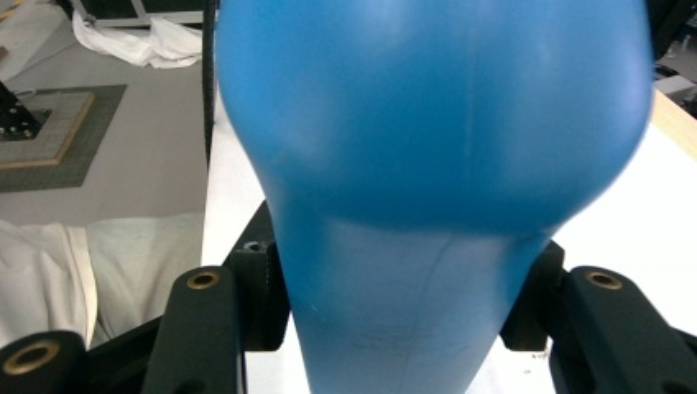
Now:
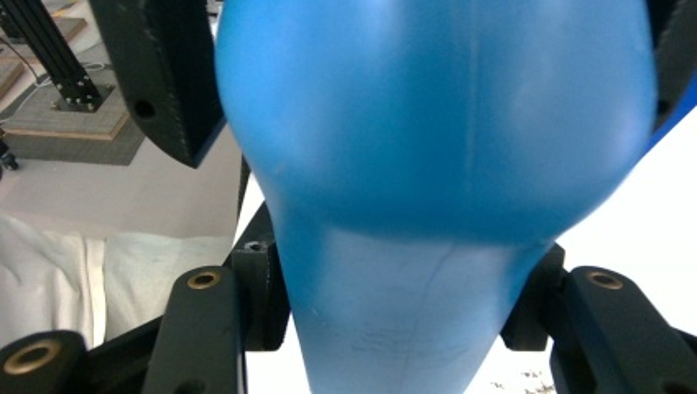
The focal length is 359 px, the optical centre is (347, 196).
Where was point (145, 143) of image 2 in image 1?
[96, 161]
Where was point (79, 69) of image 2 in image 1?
[9, 96]
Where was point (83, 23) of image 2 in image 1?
[3, 51]
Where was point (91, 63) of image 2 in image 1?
[20, 90]
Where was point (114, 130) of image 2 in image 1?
[59, 153]
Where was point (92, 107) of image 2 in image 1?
[30, 134]
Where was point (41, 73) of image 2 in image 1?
out of view
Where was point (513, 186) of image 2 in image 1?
moved
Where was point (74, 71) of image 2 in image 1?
[4, 98]
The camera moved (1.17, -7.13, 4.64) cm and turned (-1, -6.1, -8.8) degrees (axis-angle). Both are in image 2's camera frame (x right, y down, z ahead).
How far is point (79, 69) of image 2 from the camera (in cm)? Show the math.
Match in image 1: (9, 96)
Lens distortion: small
Without the rotation = (9, 96) rotated by (1, 6.1, 8.8) degrees = (90, 54)
Shift in y = 54 − 69 = -15 px
Pixels from centre = 54 − 196 = -142 px
Depth = (focal length × move down − pixels from centre × move ahead) / shift = (359 × (-7.13) − (-142) × 4.64) / (-15) = (-2559.67 − (-658.88)) / (-15) = -1900.79 / (-15) = 126.7 cm
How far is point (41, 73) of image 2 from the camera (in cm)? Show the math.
Match in image 1: out of view, so can't triangulate
Depth ≈ 148.4 cm
